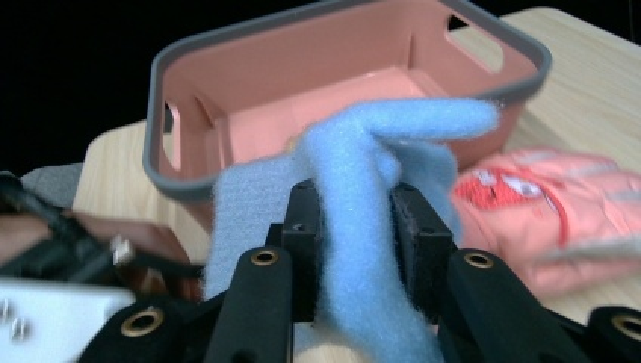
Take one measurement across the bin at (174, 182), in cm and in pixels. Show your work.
Actual size ≈ 27.7 cm
Edge pixels: (143, 143), (548, 48)
Size in pixels = √((548 − 143)² + (143 − 48)²) = 416 px
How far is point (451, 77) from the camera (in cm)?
32.2
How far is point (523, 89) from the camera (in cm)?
20.6
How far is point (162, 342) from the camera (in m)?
0.050
